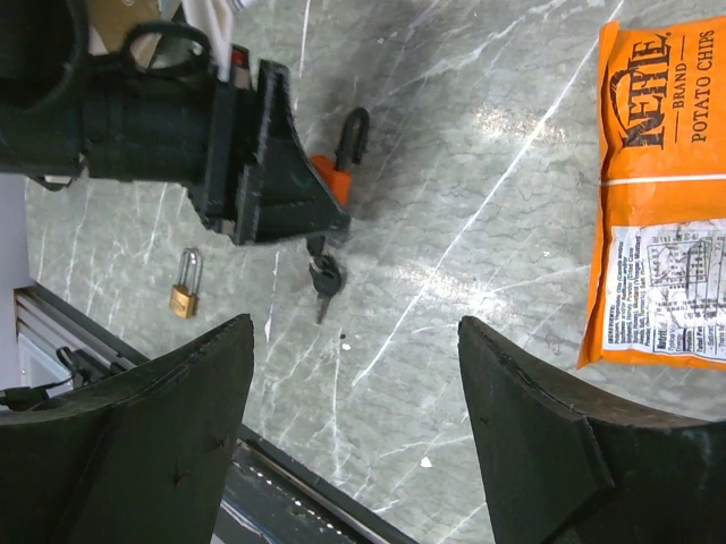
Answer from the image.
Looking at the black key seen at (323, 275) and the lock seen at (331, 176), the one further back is the black key.
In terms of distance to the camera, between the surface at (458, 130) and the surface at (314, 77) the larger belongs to the surface at (314, 77).
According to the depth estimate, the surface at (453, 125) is 0.285m from the camera.
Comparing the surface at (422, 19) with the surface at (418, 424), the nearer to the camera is the surface at (422, 19).
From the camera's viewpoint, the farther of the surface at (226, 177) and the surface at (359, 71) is the surface at (359, 71).
